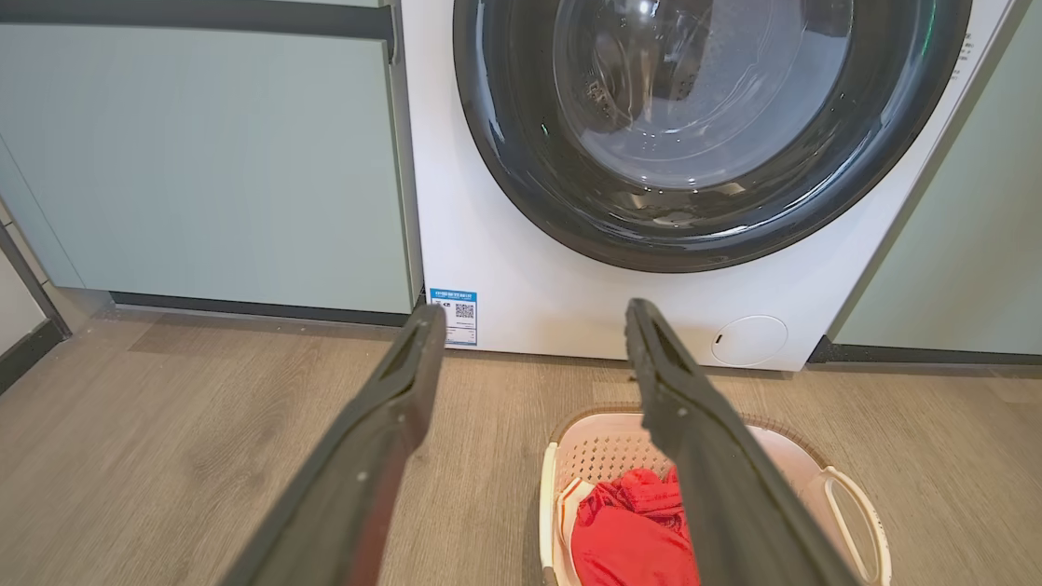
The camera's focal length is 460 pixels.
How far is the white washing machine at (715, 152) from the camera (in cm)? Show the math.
Physical span: about 59.9 cm
Edge pixels: (413, 152), (931, 152)
Span in pixels = 931 - 413 = 518 px
Distance from the camera = focal length * physical span / span in pixels = 460 * 59.9 / 518 = 53.2 cm
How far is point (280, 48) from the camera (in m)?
0.462
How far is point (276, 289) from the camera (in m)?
0.662
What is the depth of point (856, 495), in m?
0.418
